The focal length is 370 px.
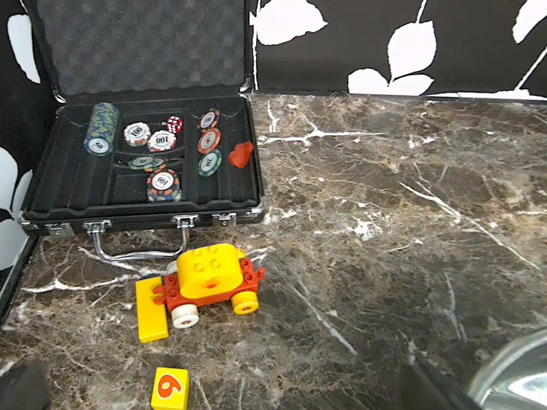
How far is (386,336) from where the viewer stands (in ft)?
1.322

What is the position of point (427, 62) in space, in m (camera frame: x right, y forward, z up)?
(0.244, 0.620, 0.219)

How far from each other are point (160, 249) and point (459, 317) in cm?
32.9

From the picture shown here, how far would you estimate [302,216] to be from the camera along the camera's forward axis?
47.6 cm

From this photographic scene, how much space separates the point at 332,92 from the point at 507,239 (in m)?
0.314

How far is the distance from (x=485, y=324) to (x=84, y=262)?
0.438 meters

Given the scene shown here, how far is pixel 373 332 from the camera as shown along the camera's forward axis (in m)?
0.404

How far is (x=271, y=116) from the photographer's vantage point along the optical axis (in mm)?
576

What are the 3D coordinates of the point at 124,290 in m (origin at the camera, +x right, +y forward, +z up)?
(-0.168, 0.396, -0.088)

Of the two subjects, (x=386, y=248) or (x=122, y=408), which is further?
(x=386, y=248)

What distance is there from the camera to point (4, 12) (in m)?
0.387

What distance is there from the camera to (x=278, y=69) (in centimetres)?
61.4

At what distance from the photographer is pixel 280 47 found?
1.908 feet

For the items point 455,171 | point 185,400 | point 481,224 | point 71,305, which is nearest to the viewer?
point 185,400

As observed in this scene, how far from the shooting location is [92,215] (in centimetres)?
40.5

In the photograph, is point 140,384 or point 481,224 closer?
point 140,384

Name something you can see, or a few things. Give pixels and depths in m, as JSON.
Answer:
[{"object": "open case", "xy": [143, 25], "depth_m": 0.470}, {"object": "toy car", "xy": [208, 287], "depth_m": 0.359}, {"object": "yellow block", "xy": [171, 389], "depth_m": 0.324}]

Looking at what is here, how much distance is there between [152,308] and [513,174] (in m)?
0.499
